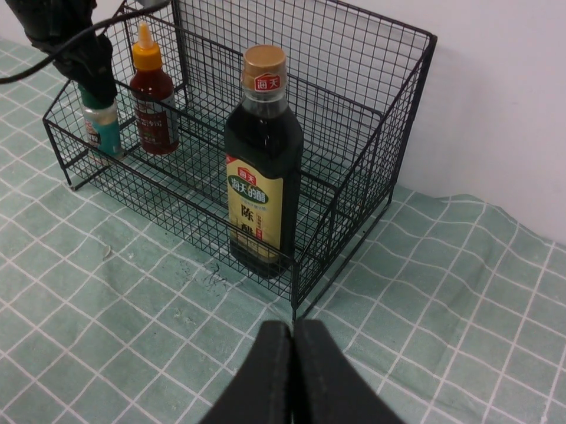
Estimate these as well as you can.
What's the depth of the spot at (247, 294) in this frame, in inches? Use a full sentence.
=> The spot at (247, 294) lies at roughly 23.8 inches from the camera.
Work out which of the spot at (219, 78) and the red bottle is closer to the camera. Use a full sentence. Don't guess: give missing if it isn't shown.
=> Of the spot at (219, 78) and the red bottle, the one in front from the camera's view is the red bottle.
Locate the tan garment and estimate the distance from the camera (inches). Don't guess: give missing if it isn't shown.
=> missing
Camera distance of the spot at (556, 83), in inches? Use a full sentence.
=> From the viewpoint of this photo, the spot at (556, 83) is 21.6 inches away.
